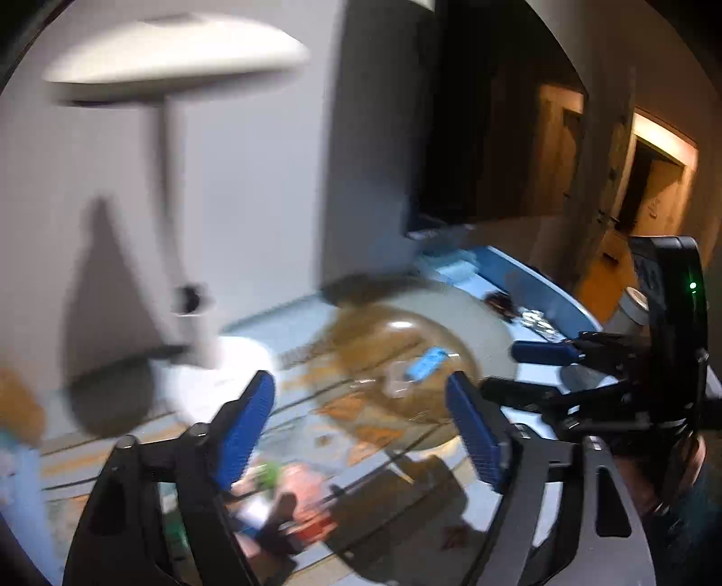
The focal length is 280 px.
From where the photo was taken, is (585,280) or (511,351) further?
(585,280)

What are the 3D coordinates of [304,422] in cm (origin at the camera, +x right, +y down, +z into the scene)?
(-6.6, 15.2, 31.9)

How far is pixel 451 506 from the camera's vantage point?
0.24 meters

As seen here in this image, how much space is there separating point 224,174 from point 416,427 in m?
0.40

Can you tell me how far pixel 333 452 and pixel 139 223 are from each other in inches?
14.30

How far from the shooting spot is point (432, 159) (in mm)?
332

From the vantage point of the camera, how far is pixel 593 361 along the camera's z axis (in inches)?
5.78

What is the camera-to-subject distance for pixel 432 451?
299mm

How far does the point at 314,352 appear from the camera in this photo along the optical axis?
1.355ft

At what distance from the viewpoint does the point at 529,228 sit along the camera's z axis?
0.94m

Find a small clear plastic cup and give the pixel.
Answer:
[397,381]

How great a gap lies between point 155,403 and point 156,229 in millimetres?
237

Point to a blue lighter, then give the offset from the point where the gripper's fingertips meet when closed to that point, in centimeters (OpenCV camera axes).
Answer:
[426,365], offset (10.1, 6.0, 26.0)

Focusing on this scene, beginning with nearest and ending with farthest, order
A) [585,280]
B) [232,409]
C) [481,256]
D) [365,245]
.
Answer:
[232,409] < [365,245] < [481,256] < [585,280]

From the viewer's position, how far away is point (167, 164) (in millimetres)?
188

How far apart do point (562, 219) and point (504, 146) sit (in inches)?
44.97

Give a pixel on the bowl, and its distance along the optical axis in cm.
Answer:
[455,311], 46.2 cm

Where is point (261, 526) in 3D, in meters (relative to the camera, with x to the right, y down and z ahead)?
(-0.094, 0.219, 0.190)

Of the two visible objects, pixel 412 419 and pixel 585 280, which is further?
pixel 585 280

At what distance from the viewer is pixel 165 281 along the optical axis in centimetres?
31.3
